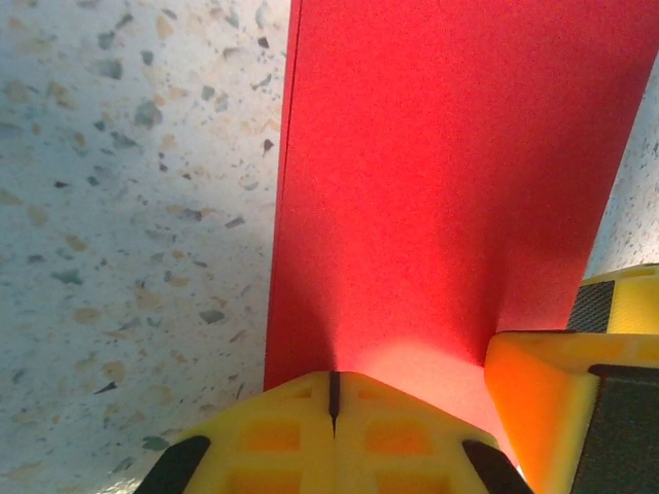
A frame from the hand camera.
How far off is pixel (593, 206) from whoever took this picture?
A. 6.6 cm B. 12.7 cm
B. 12.7 cm
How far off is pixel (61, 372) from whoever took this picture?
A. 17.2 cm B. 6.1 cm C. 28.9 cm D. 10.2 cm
B. 6.1 cm
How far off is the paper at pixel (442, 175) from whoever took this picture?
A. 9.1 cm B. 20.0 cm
A. 9.1 cm
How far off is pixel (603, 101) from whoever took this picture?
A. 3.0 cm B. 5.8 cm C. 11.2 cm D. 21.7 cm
C. 11.2 cm
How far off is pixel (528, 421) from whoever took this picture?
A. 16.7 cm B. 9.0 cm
B. 9.0 cm
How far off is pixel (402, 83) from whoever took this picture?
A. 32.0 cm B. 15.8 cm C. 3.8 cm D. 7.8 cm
D. 7.8 cm
